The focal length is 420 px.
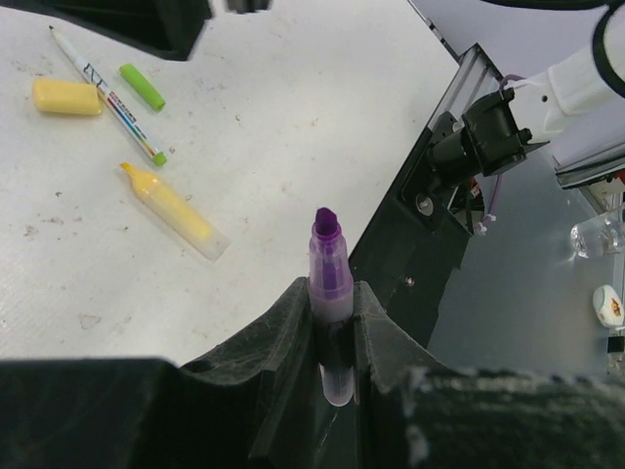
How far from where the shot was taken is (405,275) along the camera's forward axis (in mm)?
479

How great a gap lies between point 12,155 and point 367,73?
0.401 m

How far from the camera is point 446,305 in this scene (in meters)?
0.503

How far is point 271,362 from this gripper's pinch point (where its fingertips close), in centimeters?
7.3

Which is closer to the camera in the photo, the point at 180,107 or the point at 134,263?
the point at 134,263

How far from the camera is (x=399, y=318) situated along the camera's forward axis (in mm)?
455

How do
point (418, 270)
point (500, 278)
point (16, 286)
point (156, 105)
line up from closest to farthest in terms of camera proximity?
point (16, 286), point (156, 105), point (418, 270), point (500, 278)

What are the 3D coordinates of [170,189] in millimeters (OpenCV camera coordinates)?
(-115, -37, 355)

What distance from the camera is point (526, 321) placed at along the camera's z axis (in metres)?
0.586

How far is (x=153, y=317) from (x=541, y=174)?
695mm

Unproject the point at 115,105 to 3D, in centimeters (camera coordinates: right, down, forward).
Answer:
(-15.8, -10.5, 35.6)

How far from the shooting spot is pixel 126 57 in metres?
0.380

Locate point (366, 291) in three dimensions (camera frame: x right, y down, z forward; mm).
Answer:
(16, 17, 125)

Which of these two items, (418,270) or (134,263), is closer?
(134,263)

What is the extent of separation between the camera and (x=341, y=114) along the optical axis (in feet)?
1.649

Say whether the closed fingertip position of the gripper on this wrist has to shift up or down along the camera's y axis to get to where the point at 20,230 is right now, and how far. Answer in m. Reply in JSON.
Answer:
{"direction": "up", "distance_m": 0.022}

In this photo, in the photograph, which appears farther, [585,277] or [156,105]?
[585,277]

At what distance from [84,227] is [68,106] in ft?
0.300

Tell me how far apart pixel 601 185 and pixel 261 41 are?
80.0 centimetres

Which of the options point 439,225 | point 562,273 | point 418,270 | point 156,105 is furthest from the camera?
point 562,273

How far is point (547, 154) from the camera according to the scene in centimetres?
77.2

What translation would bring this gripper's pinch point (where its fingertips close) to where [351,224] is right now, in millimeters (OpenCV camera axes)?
(35, -30, 313)

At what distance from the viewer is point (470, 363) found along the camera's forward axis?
19.61 inches

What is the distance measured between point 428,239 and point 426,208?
0.041m

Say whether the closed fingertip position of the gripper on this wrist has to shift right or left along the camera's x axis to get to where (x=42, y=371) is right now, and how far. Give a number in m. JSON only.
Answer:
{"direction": "left", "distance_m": 0.030}

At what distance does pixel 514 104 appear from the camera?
0.430 m
